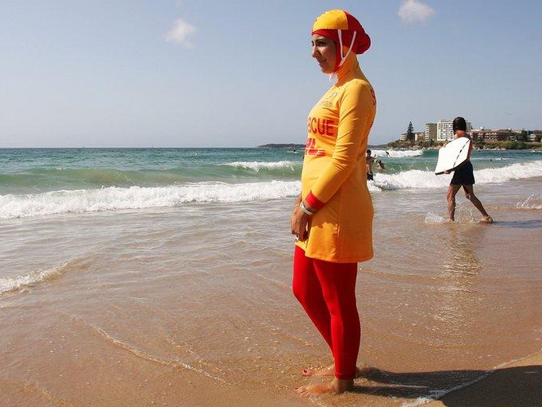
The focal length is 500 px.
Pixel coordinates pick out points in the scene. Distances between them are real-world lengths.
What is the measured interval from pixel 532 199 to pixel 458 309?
35.9ft

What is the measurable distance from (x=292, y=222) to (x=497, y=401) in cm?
136

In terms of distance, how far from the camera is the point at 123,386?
2.76 metres

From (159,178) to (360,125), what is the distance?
2104cm

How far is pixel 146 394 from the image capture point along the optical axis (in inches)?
105

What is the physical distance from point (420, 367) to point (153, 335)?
181 cm

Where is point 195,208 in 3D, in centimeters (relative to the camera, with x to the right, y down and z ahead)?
(-173, 12, 1137)

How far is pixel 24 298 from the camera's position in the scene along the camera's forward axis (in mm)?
4347

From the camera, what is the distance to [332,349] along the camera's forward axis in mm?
2610

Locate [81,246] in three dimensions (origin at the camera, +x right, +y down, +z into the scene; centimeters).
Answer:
(-260, 58, 677)

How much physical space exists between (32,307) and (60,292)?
17.2 inches

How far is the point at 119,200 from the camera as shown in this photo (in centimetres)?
1254

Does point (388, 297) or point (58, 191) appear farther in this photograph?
point (58, 191)

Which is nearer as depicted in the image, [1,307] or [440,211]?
[1,307]

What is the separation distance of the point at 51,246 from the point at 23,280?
2054 millimetres

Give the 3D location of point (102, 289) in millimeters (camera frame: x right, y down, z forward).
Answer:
(-1572, 804, 4619)

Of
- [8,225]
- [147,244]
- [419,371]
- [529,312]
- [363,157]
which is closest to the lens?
[363,157]

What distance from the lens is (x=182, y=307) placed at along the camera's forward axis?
4130mm

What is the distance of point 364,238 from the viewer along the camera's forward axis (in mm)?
2433

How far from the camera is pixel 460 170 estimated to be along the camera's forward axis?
9253 mm

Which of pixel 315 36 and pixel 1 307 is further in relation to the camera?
pixel 1 307

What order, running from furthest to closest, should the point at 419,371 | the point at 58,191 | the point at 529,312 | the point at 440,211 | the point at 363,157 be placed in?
1. the point at 58,191
2. the point at 440,211
3. the point at 529,312
4. the point at 419,371
5. the point at 363,157

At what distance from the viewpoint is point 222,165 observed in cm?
2932
